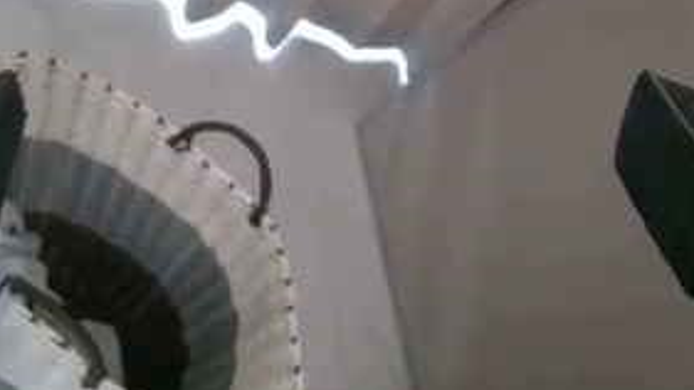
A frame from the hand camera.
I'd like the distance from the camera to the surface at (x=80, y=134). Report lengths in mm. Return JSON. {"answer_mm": 1011}
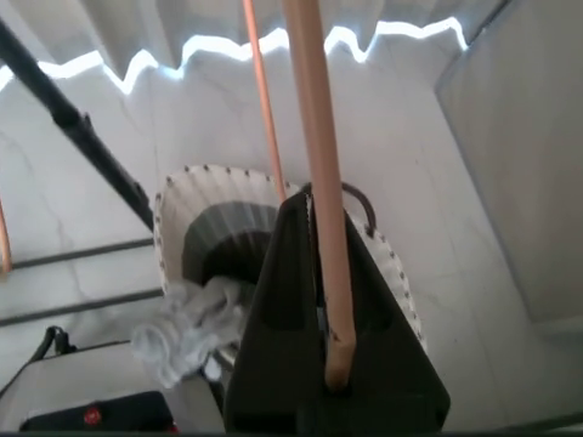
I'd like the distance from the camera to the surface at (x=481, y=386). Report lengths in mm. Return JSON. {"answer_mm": 1064}
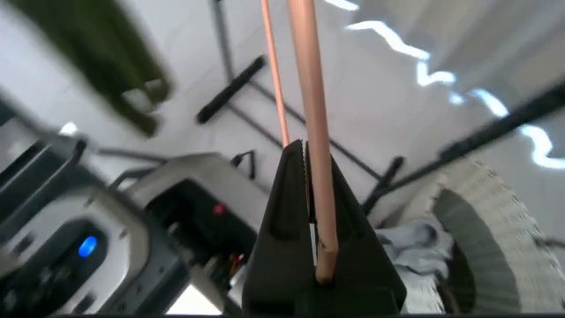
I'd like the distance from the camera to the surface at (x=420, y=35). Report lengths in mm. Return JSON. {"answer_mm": 1242}
